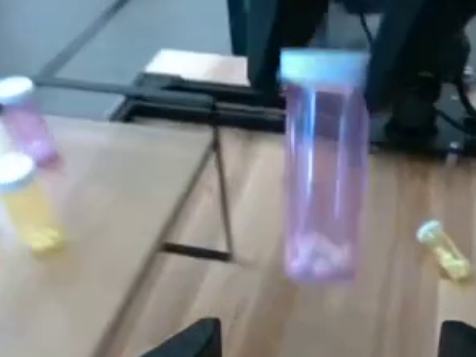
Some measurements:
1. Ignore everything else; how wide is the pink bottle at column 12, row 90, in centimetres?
about 2.8 cm
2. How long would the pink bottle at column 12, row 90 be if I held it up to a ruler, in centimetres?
about 6.6 cm
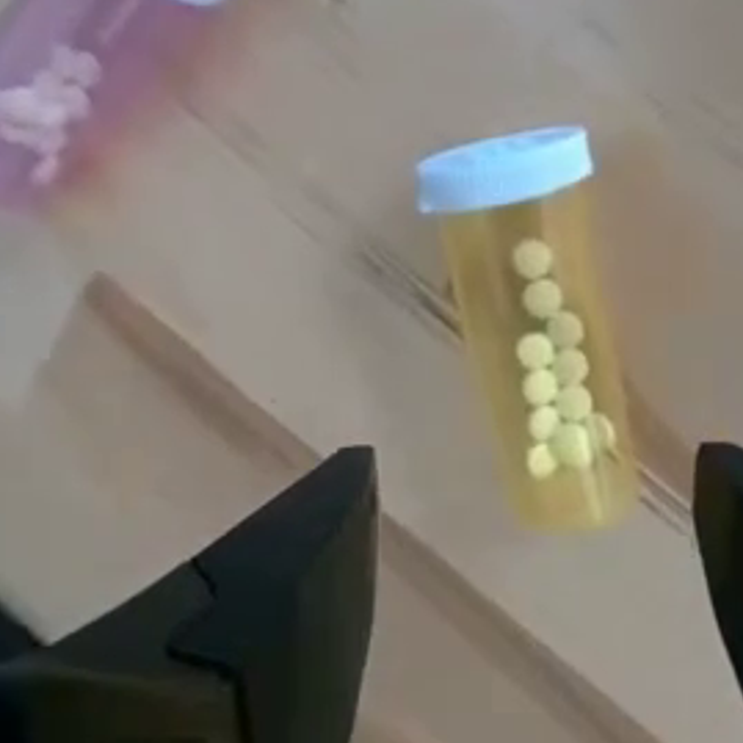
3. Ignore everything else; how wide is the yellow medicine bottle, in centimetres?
about 2.4 cm
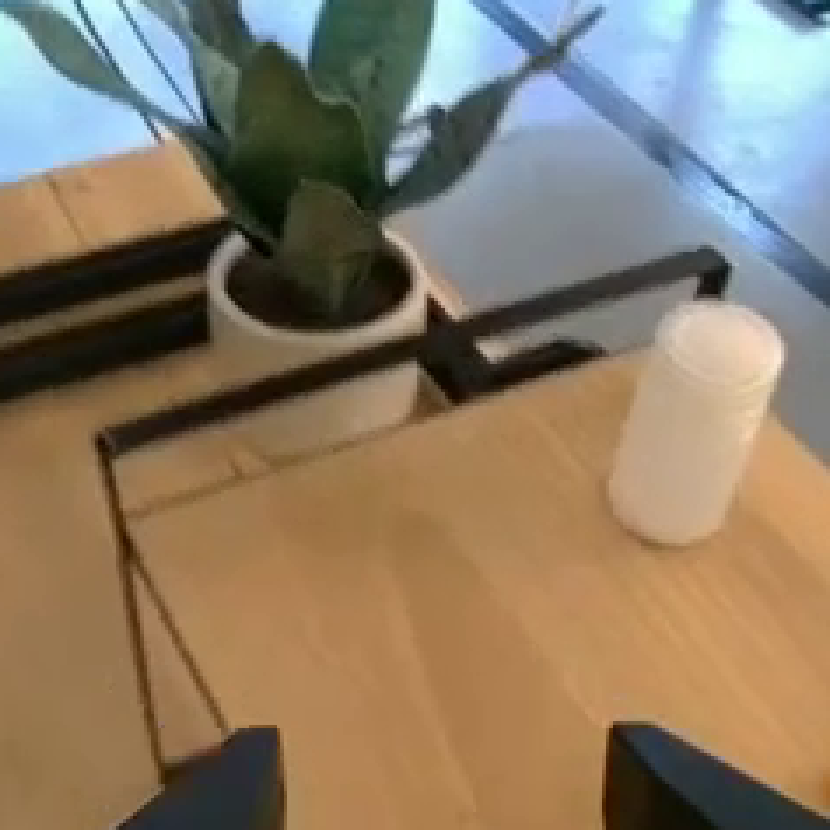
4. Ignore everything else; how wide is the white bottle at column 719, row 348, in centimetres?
about 3.1 cm
